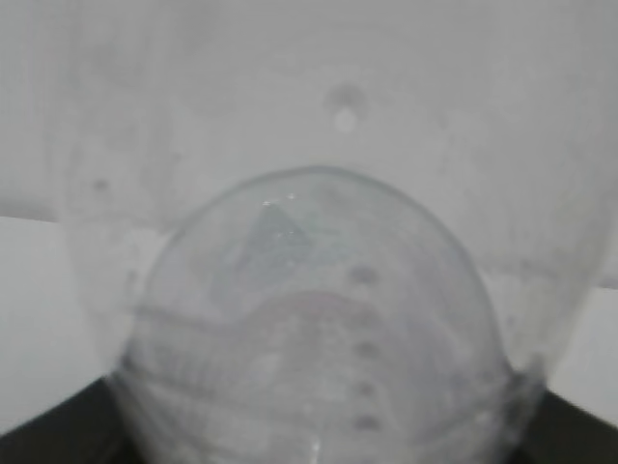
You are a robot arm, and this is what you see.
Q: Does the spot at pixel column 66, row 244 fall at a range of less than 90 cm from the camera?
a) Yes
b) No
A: a
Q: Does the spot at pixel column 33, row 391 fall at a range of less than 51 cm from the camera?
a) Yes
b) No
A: a
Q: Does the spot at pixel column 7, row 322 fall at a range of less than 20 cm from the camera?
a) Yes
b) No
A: b
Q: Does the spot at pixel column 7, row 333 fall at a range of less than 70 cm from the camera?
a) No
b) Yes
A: b
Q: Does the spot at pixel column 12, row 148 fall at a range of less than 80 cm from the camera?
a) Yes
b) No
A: a
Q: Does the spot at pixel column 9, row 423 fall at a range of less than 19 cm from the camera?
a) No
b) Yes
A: a
